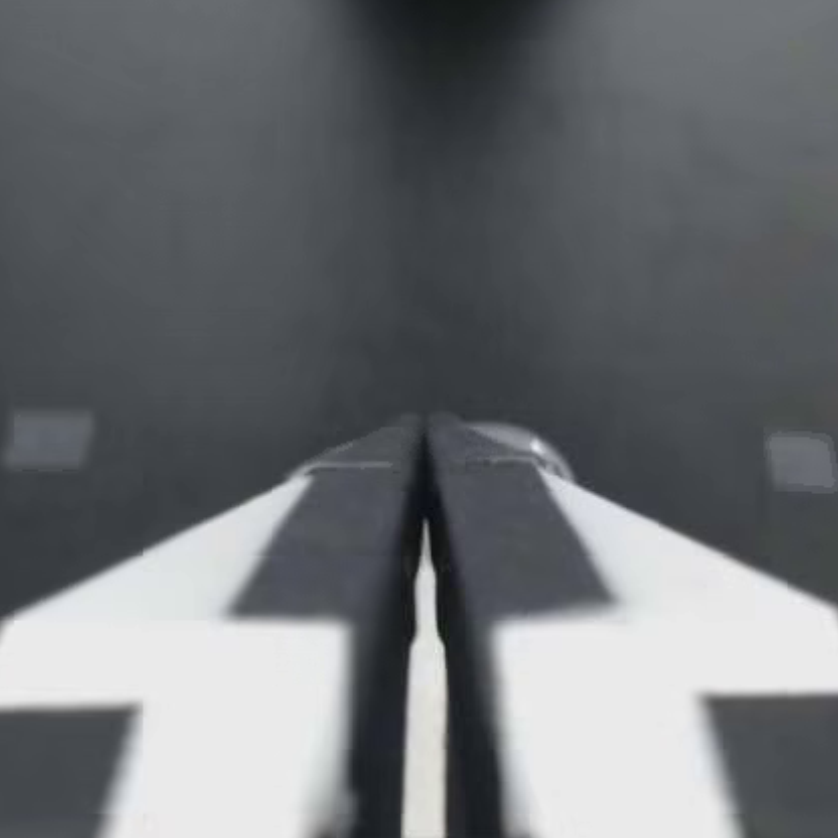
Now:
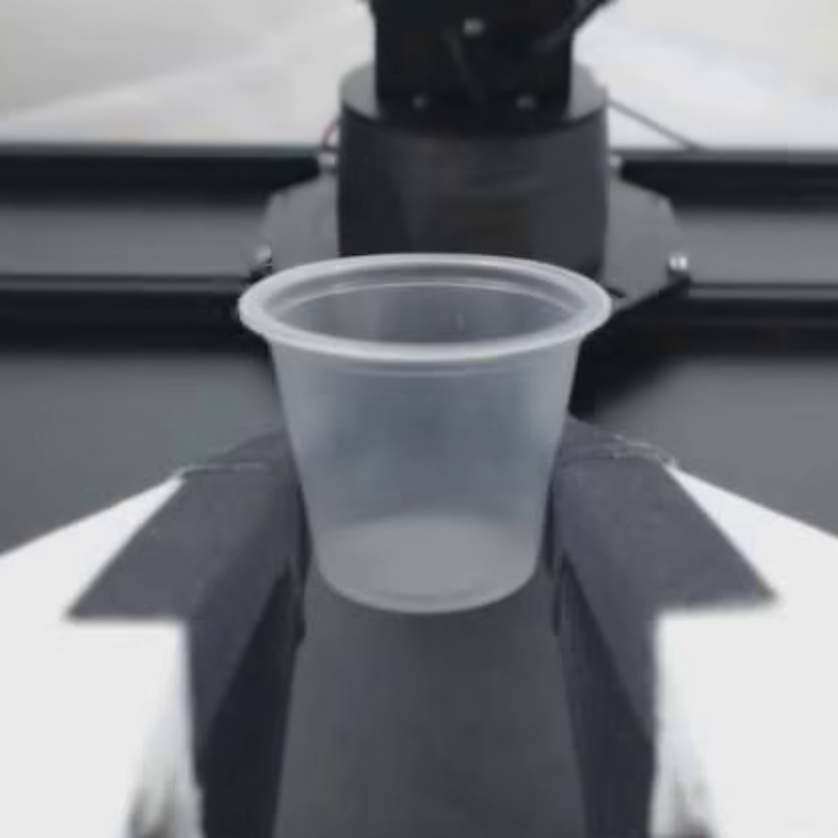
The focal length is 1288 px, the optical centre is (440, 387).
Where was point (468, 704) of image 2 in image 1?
[445, 223]
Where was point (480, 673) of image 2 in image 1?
[456, 197]
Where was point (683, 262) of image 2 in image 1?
out of view
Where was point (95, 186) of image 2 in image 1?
out of view
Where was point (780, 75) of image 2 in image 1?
out of view
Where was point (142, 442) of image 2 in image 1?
out of view
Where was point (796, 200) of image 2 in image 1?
out of view
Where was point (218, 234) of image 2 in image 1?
out of view
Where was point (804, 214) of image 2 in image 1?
out of view
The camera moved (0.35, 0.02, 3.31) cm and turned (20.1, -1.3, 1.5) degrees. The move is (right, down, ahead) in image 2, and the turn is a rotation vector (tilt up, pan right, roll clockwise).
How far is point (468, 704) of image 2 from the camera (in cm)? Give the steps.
Same point in image 1: (445, 223)
Lens distortion: small
Corrected for the turn = (445, 223) rotated by (-20.1, 1.3, -1.5) degrees = (477, 680)
Shift in y = 680 - 704 = -24 px
Pixels from centre = 680 - 387 = 293 px
Depth = (focal length * move down - pixels from centre * move ahead) / shift = (1288 * 0.02 - 293 * 3.31) / (-24) = (25.76 - 969.83) / (-24) = -944.07 / (-24) = 39.3 cm
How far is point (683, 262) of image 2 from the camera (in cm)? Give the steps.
Same point in image 1: out of view, so can't triangulate
Estimated depth: about 58.2 cm
